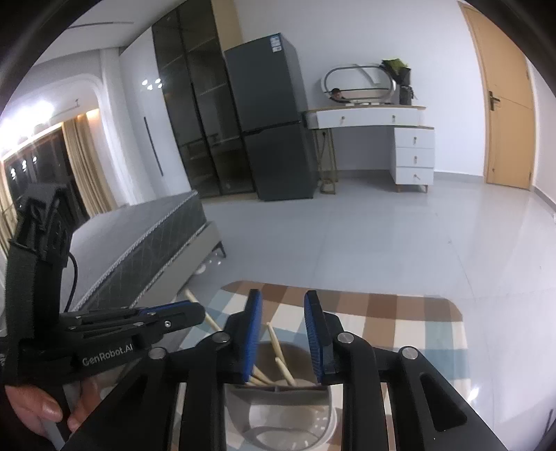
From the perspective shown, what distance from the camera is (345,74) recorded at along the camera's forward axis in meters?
1.44

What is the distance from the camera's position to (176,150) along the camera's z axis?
1.94 meters

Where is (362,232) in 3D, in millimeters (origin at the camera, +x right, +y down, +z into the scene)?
(482, -48, 1241)

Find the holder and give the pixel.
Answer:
(278, 406)

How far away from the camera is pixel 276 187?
5.885 ft

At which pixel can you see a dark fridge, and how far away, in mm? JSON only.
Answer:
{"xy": [275, 139], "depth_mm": 1534}

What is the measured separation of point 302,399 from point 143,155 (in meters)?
2.86

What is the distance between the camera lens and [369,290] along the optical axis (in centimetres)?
86.9

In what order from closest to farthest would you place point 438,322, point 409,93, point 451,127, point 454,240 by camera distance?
point 438,322 < point 454,240 < point 409,93 < point 451,127

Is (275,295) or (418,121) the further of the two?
(418,121)

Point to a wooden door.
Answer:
[504,104]

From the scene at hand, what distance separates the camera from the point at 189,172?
2051 mm

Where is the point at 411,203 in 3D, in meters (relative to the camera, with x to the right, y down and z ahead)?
(0.988, -0.292, 1.427)

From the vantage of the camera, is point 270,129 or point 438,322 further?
point 270,129

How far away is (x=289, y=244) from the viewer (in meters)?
1.28

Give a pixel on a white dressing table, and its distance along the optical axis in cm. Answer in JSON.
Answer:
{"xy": [405, 138], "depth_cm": 128.9}

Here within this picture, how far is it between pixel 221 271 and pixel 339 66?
1.96 meters

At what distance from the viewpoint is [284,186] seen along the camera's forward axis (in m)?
1.77

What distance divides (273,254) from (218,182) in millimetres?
1196

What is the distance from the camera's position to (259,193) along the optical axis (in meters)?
1.86

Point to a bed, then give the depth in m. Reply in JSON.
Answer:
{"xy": [146, 239], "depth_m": 0.765}

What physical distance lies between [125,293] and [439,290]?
1318mm
